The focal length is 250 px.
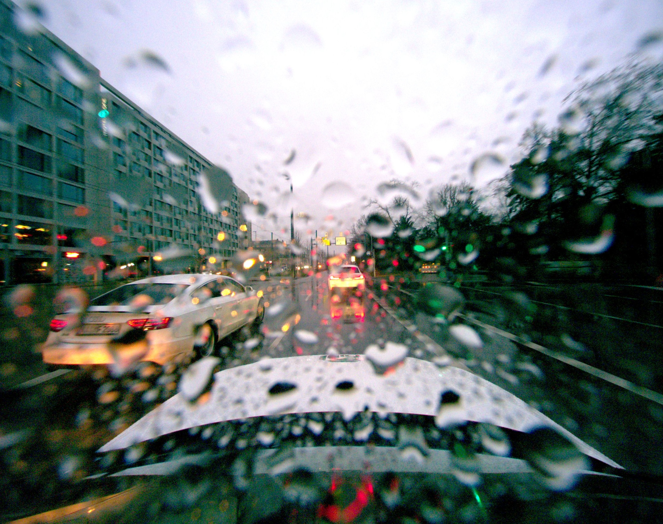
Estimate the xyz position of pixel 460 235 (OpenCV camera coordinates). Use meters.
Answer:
(24.32, -4.83, 48.73)

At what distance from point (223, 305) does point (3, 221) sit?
151 feet

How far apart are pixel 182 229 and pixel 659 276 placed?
72.1 m

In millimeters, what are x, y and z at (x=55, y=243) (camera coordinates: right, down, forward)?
(-39485, -2394, 34918)

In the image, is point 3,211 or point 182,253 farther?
point 182,253

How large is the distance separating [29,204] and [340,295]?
4622 cm

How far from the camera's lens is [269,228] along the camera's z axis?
99.9ft

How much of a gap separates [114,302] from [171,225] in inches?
2501

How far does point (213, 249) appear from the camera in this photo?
7283 cm

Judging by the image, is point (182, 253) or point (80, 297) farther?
point (182, 253)

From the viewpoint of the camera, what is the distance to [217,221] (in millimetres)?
76271

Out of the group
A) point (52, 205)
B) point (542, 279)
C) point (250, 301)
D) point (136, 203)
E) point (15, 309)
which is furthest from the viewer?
point (136, 203)

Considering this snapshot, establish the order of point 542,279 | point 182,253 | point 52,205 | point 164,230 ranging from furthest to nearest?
1. point 182,253
2. point 164,230
3. point 52,205
4. point 542,279

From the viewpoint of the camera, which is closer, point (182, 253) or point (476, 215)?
point (476, 215)

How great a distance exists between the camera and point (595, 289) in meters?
17.9

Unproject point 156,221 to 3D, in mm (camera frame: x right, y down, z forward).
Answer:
(-37116, -7860, 51390)

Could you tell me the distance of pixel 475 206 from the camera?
49011mm

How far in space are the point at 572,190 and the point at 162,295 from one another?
33.5 m

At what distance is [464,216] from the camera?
53.8 meters

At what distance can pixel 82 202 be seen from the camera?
128 ft

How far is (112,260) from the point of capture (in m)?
43.9

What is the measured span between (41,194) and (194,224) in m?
30.8

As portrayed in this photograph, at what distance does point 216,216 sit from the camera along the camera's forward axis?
246ft
